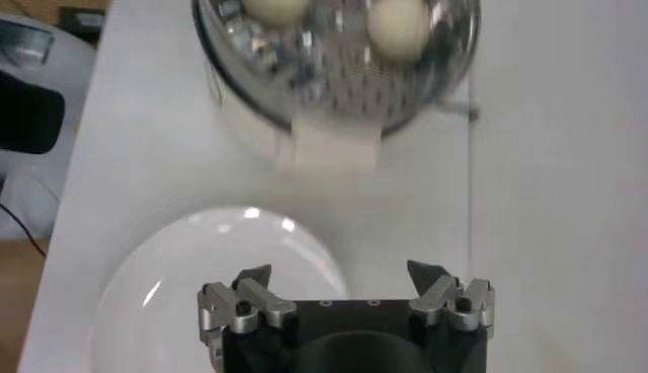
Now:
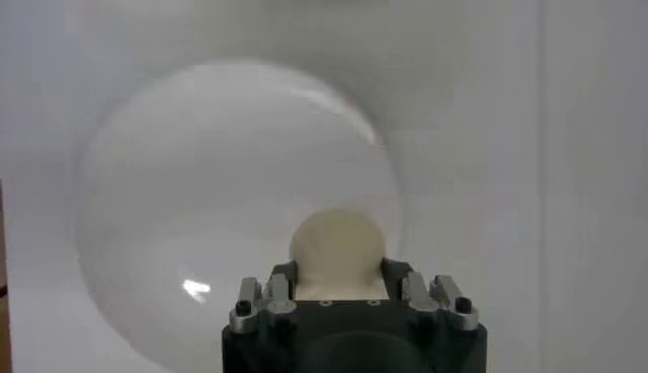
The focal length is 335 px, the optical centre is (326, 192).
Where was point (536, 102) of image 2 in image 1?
[464, 255]
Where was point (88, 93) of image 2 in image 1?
[128, 216]
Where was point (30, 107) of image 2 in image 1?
[82, 222]
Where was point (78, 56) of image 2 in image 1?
[127, 188]
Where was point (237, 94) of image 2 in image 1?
[240, 231]
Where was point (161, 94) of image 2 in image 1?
[184, 226]
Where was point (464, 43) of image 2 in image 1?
[413, 206]
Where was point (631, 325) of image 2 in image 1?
out of view
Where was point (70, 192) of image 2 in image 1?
[93, 291]
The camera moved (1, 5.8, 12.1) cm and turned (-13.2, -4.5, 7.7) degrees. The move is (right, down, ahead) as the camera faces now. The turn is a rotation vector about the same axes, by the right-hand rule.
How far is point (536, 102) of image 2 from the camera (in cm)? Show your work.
Match in image 1: (464, 255)
Lens distortion: small
With the camera's turn undone = (464, 255) rotated by (13.2, 4.5, -7.7) degrees = (497, 157)
Shift in y = 157 − 102 = 55 px
Pixels from centre = 157 − 192 = -35 px
Depth = (focal length × move down − pixels from centre × move ahead) ÷ shift = (335 × 5.8 − (-35) × 12.1) ÷ 55 = (1943 − (-423.5)) ÷ 55 = 2366.5 ÷ 55 = 43.0 cm
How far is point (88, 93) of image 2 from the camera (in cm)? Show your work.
Match in image 1: (128, 216)
Lens distortion: small
With the camera's turn undone = (128, 216) rotated by (13.2, 4.5, -7.7) degrees = (161, 163)
Shift in x = 161 − 88 = 73 px
Pixels from centre = 161 − 326 = -165 px
Depth = (focal length × move right − pixels from centre × move ahead) ÷ shift = (335 × 1 − (-165) × 12.1) ÷ 73 = (335 − (-1996.5)) ÷ 73 = 2331.5 ÷ 73 = 31.9 cm
